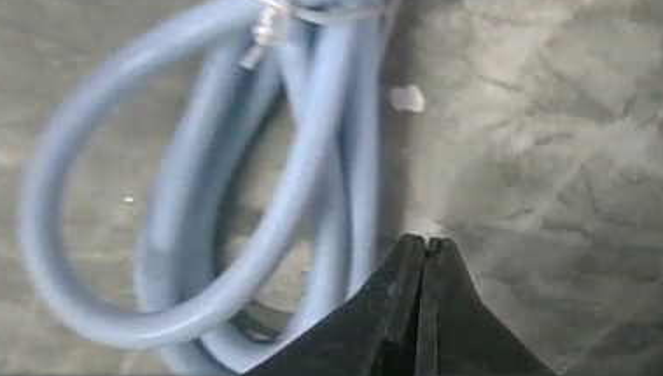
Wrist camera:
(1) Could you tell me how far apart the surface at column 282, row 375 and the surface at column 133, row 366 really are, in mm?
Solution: 127 mm.
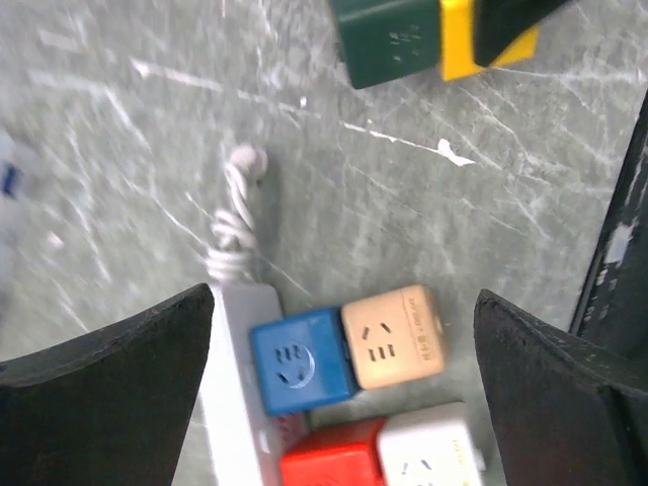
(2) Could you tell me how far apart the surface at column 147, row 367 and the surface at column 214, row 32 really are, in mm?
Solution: 379 mm.
